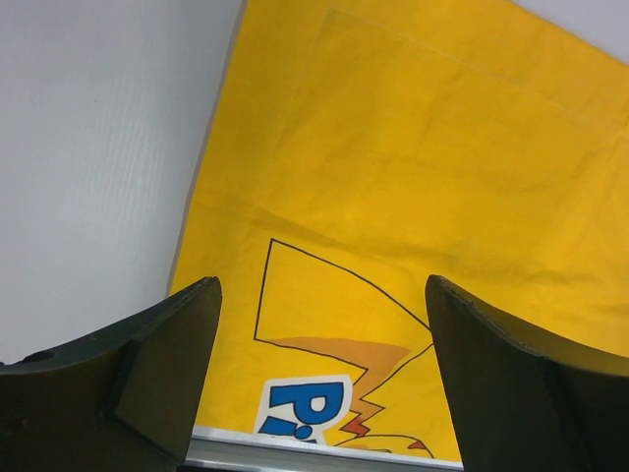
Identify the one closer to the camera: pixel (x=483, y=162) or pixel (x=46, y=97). Pixel (x=46, y=97).
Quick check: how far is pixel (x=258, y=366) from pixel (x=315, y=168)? 17.3 centimeters.
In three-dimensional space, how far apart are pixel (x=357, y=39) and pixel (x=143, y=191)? 16.8 centimeters.
